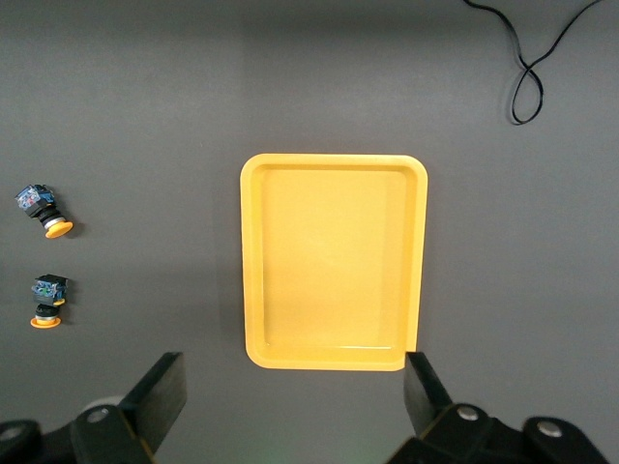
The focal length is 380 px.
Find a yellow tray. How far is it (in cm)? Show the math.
Position in the image: (334, 222)
Endpoints: (332, 368), (334, 155)
Size in the image = sqrt((334 - 332)^2 + (368 - 155)^2) = 213 px
Real size ≈ 33.0 cm
Distance = focal length * real size / size in the image = 380 * 33.0 / 213 = 58.9 cm
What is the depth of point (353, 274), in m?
0.579
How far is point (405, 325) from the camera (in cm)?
57.3
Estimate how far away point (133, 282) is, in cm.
60.0
